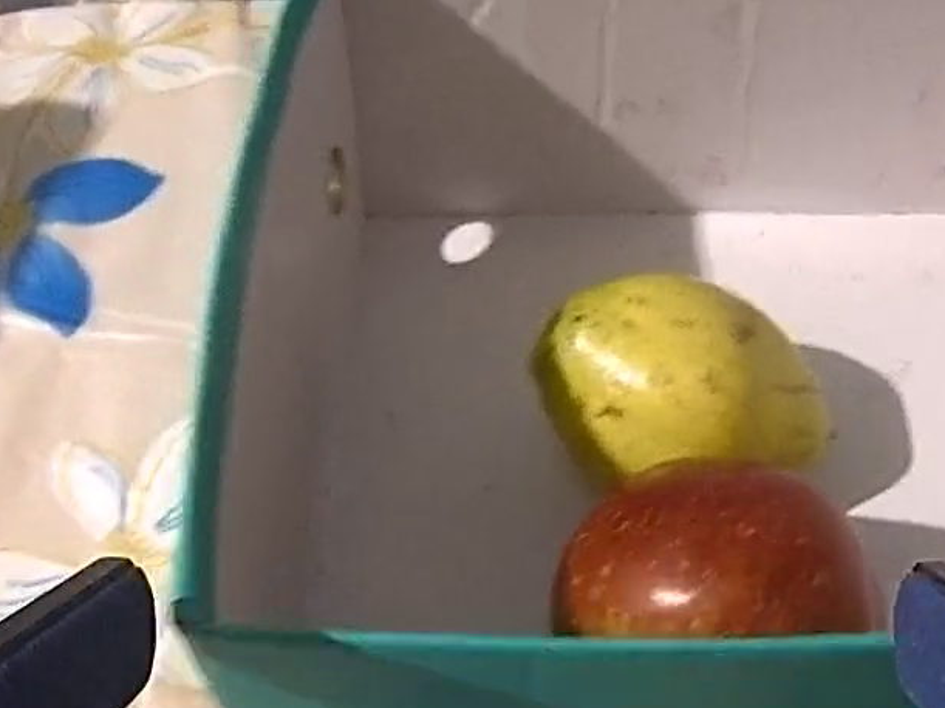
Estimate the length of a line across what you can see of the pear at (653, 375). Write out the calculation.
Real size ≈ 6.4 cm
Edges: (538, 386), (805, 362)
Apparent size = √((805 − 538)² + (386 − 362)²) = 268 px
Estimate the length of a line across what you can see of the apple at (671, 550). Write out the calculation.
Real size ≈ 5.8 cm
Edges: (563, 550), (860, 550)
Apparent size = 860 − 563 = 297 px
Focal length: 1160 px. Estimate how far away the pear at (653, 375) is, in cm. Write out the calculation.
Depth = focal length × real size ÷ apparent size = 1160 × 6.4 ÷ 268 = 27.7 cm
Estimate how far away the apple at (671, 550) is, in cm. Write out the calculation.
Depth = focal length × real size ÷ apparent size = 1160 × 5.8 ÷ 297 = 22.7 cm
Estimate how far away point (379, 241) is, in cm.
36.0
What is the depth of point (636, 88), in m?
0.335
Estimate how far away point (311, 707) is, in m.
0.172
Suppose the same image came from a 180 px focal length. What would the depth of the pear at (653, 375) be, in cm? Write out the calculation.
Depth = focal length × real size ÷ apparent size = 180 × 6.4 ÷ 268 = 4.3 cm
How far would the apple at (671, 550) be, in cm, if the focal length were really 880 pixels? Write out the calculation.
Depth = focal length × real size ÷ apparent size = 880 × 5.8 ÷ 297 = 17.2 cm
